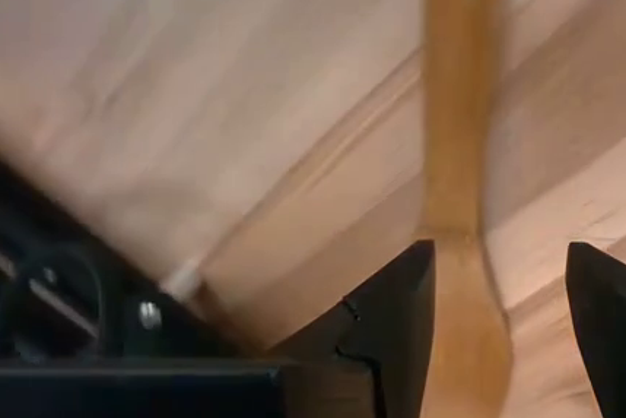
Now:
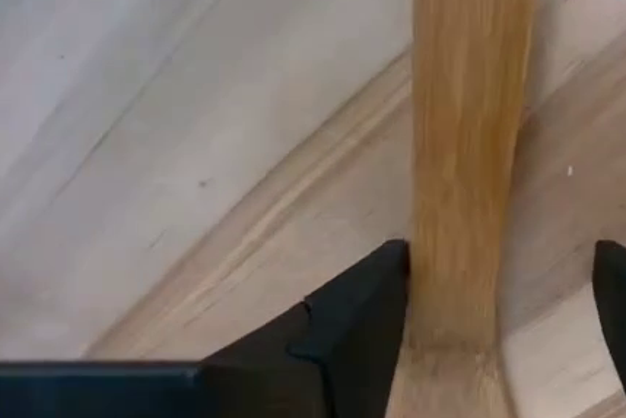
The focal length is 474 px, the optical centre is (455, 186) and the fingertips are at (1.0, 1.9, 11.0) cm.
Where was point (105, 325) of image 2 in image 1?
[235, 220]
